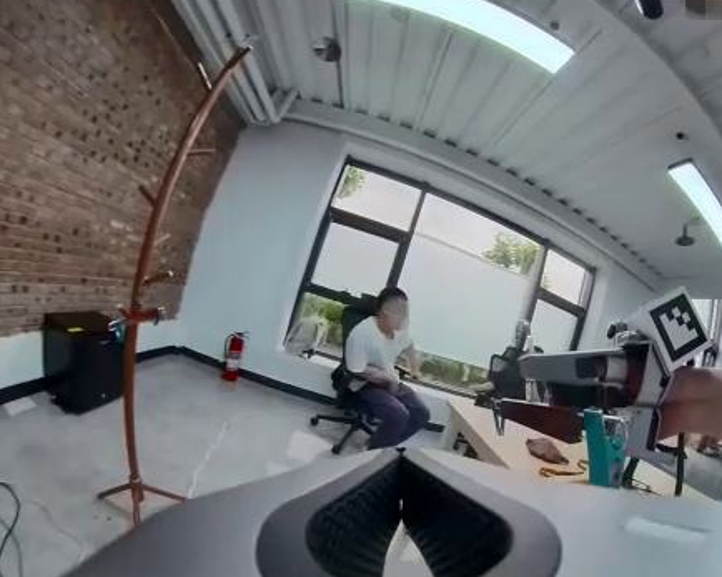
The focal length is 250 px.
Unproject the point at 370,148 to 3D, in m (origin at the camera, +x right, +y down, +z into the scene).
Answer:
(0.065, -1.420, 2.432)

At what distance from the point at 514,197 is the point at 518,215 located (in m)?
0.246

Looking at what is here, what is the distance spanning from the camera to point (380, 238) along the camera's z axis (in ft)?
8.814

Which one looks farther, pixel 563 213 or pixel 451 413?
pixel 563 213

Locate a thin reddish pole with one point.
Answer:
(140, 315)

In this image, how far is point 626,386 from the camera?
0.470 ft

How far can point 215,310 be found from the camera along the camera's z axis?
236.1 cm

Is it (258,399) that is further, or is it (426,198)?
(426,198)

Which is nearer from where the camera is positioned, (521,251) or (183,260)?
(183,260)

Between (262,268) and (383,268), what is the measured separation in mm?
1216

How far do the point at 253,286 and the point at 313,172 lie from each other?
1.260m

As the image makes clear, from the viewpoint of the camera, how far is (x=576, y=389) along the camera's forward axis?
0.631ft

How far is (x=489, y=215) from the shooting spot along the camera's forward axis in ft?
8.725

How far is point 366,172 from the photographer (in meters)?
2.725

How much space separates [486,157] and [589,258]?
1.902 metres

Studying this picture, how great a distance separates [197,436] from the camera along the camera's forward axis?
1.235 m

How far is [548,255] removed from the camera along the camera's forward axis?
8.695 feet

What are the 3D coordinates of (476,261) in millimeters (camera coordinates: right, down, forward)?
(1291, -328, 2652)
